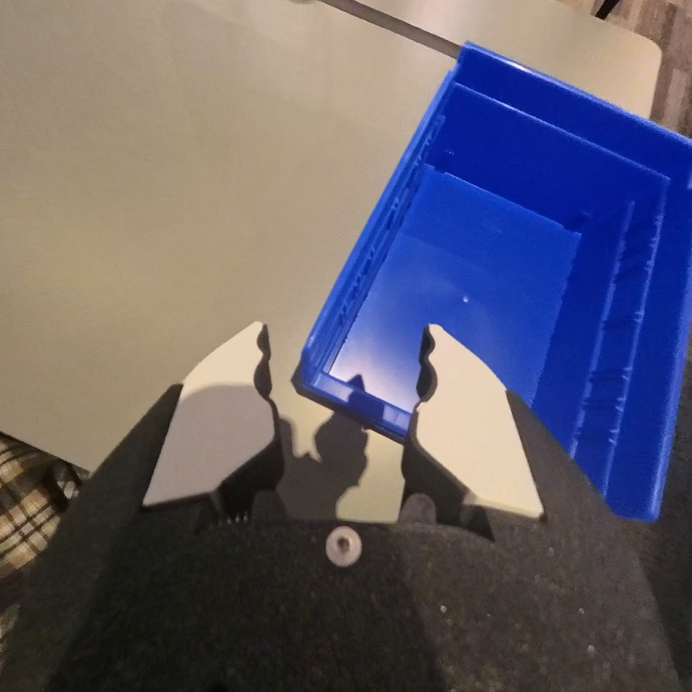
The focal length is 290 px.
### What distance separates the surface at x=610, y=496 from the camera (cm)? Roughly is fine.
Approximately 18 cm.

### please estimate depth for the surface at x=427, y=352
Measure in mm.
The surface at x=427, y=352 sits about 113 mm away.

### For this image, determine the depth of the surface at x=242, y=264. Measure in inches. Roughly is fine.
The camera is 11 in from the surface at x=242, y=264.

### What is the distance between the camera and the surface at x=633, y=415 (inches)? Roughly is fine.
Looks like 7 in.

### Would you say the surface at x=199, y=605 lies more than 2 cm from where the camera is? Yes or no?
Yes.

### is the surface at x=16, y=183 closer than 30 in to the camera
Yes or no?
Yes.

